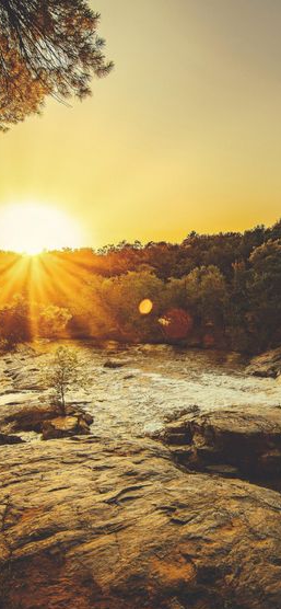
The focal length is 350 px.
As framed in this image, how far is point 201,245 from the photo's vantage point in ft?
168

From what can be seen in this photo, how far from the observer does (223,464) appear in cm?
855

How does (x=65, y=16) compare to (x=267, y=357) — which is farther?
(x=267, y=357)

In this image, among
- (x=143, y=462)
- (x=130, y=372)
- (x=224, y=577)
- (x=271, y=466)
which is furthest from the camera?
(x=130, y=372)

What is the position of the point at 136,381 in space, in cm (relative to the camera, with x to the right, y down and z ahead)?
(-24, 426, 1963)

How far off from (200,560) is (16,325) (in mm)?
30598

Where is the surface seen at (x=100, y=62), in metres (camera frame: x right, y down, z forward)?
(-0.95, -5.69, 8.21)

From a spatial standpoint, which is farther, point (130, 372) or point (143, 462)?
point (130, 372)

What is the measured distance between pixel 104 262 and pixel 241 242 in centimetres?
2287

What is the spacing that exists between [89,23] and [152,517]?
9383mm

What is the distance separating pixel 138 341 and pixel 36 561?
28508 millimetres

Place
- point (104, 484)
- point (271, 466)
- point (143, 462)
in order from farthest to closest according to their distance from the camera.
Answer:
point (271, 466) > point (143, 462) > point (104, 484)

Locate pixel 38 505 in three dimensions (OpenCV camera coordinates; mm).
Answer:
(-1460, 2878, 5132)

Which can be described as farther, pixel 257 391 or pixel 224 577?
pixel 257 391

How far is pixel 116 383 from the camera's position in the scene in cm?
1922

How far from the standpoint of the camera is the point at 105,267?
53164 millimetres

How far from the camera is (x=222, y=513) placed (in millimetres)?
4992

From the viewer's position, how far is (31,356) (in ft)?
85.9

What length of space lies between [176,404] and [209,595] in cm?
1183

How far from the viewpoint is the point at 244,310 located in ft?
94.7

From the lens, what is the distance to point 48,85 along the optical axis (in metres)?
8.61

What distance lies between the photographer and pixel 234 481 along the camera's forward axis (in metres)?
6.35

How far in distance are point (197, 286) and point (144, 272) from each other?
20.1 ft
